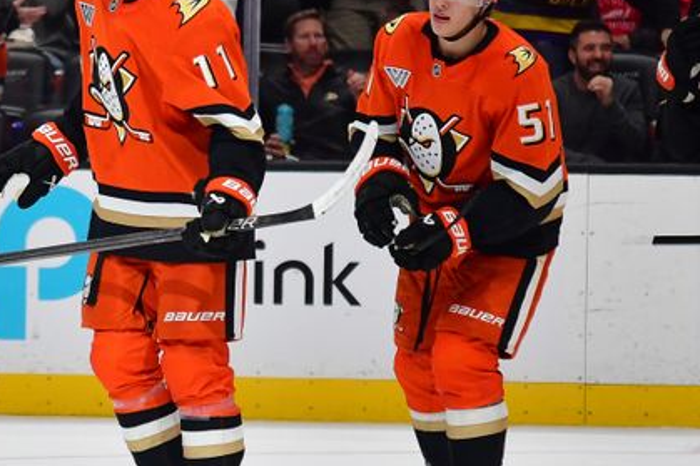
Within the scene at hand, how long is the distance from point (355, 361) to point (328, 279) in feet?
0.95

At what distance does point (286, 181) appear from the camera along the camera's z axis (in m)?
13.9

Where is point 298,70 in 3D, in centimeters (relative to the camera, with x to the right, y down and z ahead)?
(-18, -56, 1420)

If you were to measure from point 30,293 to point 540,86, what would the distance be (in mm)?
5272

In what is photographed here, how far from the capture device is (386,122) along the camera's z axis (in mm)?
9257

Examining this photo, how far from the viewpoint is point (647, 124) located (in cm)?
1397

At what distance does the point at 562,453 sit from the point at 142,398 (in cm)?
446

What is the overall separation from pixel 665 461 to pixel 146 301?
4274 mm

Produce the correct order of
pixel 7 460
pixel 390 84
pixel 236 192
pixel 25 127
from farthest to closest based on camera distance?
1. pixel 25 127
2. pixel 7 460
3. pixel 390 84
4. pixel 236 192

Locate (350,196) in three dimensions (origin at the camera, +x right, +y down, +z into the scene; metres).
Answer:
(0.00, -0.12, 13.99)

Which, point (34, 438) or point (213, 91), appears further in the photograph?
point (34, 438)

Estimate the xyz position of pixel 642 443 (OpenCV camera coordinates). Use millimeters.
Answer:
(928, 669, 13090)

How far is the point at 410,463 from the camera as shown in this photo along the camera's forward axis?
1221cm

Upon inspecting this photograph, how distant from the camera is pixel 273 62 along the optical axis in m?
14.1

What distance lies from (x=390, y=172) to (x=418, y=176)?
0.24 m

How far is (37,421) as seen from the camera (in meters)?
13.8

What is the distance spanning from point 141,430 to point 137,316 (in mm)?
240

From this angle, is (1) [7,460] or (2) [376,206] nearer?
(2) [376,206]

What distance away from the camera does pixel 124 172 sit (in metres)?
8.32

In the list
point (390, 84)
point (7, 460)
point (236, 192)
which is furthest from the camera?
point (7, 460)

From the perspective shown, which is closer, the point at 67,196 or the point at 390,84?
the point at 390,84

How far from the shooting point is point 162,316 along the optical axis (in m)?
8.15

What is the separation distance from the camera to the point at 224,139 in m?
8.04
